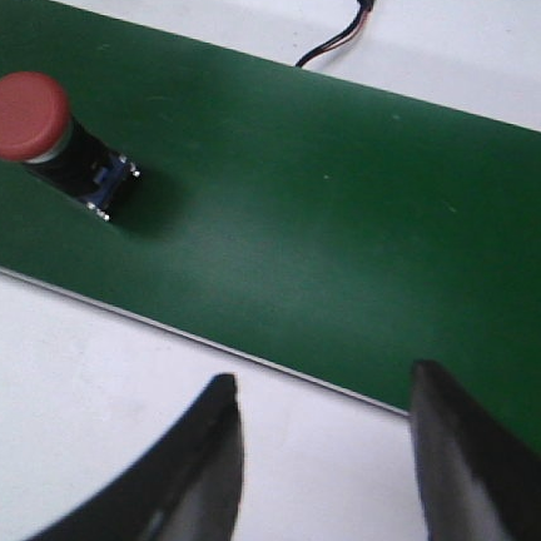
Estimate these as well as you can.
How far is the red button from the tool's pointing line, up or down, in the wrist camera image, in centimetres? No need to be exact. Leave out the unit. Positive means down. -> -3
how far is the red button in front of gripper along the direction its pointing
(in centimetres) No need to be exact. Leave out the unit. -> 15
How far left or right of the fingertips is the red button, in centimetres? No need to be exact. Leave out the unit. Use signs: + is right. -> -12
